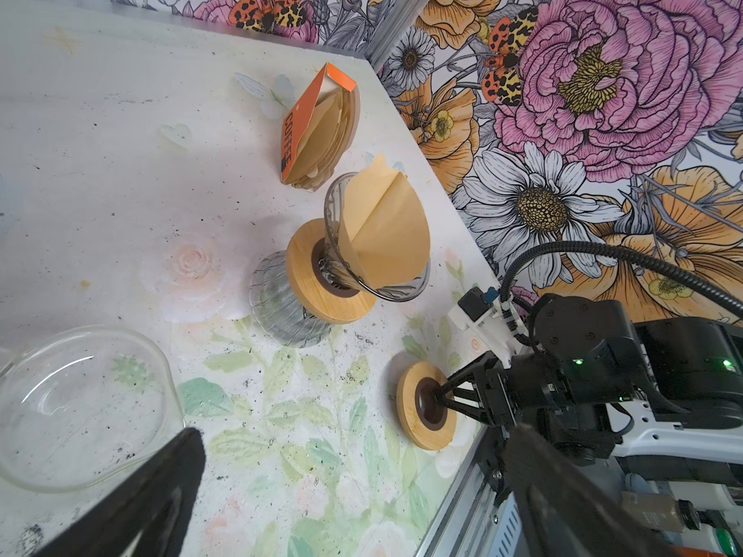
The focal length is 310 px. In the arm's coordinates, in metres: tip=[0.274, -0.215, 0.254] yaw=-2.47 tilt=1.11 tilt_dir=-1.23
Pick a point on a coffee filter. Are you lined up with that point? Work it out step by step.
Coffee filter: at (385, 227)
Where the gripper would land, going straight down: (195, 465)
Offset right in the picture: about 0.089 m
Offset up in the picture: about 0.173 m
Picture right, in the arm's axes = (cos(yaw), sin(yaw)) = (cos(-2.47), sin(-2.47)) = (-0.783, -0.622)
Picture up, in the arm's axes = (-sin(yaw), cos(yaw)) = (0.622, -0.783)
Move = offset right * picture right + offset up * picture up = 0.089 * (-0.783, -0.622) + 0.173 * (0.622, -0.783) = (0.038, -0.191) m
New position = tip + move = (0.274, -0.215) + (0.038, -0.191) = (0.312, -0.406) m
Distance to move = sqrt(0.038^2 + (-0.191)^2) = 0.195 m
Lined up (within 0.02 m)? 0.195 >= 0.02, so no
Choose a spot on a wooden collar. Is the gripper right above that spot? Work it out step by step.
Wooden collar: at (309, 289)
Where the gripper would land, going straight down: (195, 465)
Offset right in the picture: about 0.042 m
Offset up in the picture: about 0.121 m
Picture right, in the arm's axes = (cos(yaw), sin(yaw)) = (cos(-2.47), sin(-2.47)) = (-0.783, -0.622)
Picture up, in the arm's axes = (-sin(yaw), cos(yaw)) = (0.622, -0.783)
Move = offset right * picture right + offset up * picture up = 0.042 * (-0.783, -0.622) + 0.121 * (0.622, -0.783) = (0.042, -0.121) m
New position = tip + move = (0.274, -0.215) + (0.042, -0.121) = (0.316, -0.336) m
Distance to move = sqrt(0.042^2 + (-0.121)^2) = 0.128 m
Lined up (within 0.02 m)? 0.128 >= 0.02, so no
